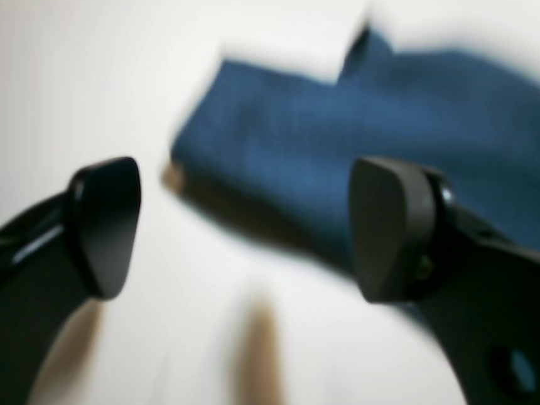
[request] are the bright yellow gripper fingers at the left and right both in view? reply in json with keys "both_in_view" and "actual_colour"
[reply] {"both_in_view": true, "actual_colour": "black"}
[request] What's the range from the camera to the t-shirt at (405, 127)?
[reply] approximately 213 millimeters
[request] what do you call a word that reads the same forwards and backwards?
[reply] a palindrome
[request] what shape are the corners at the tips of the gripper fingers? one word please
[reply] rounded
[request] how about the white table at (46, 65), is it farther than 350 millimeters from the camera
[reply] no
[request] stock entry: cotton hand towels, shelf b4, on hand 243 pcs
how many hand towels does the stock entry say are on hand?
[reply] 243 pcs
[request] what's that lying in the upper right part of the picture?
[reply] a dark blue cloth
